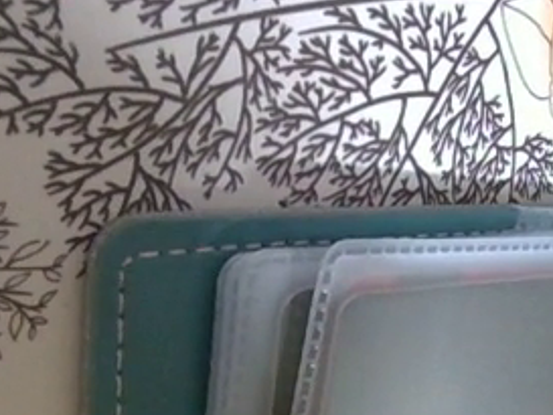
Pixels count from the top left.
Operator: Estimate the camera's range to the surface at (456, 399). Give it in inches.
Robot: roughly 4.0 inches
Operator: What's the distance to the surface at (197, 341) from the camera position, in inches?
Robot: roughly 3.3 inches
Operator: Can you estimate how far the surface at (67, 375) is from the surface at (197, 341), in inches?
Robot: roughly 0.5 inches
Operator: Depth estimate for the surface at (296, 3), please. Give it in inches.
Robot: roughly 3.3 inches
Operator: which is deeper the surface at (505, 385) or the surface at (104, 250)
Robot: the surface at (505, 385)
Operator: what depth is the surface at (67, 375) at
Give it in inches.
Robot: roughly 3.1 inches
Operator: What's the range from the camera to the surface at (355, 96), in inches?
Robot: roughly 3.5 inches
